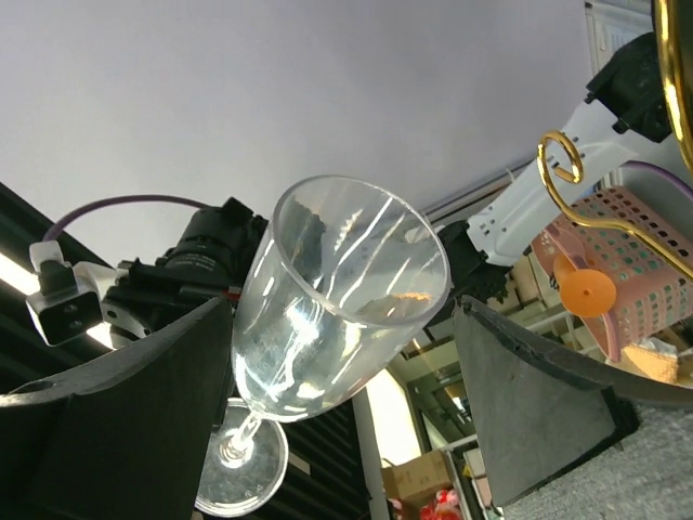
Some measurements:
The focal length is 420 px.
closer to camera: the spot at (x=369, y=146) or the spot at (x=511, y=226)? The spot at (x=511, y=226), by the look of it.
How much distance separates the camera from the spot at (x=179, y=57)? About 22.9 inches.
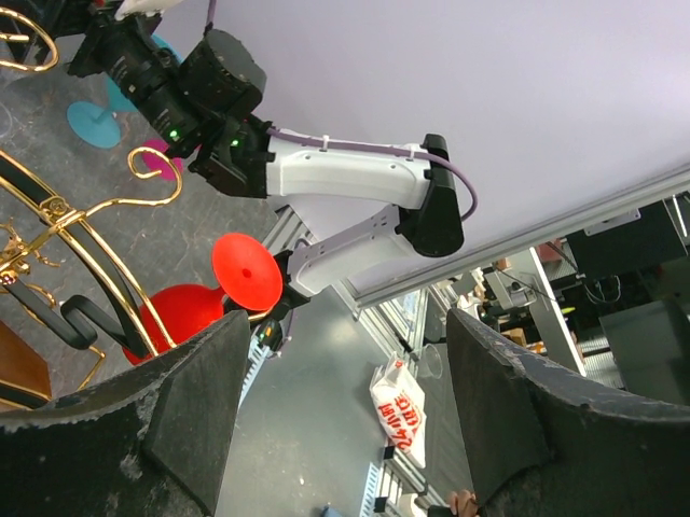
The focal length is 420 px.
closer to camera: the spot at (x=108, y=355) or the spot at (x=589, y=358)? The spot at (x=108, y=355), by the look of it.
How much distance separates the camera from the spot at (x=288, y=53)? About 29.9 inches.
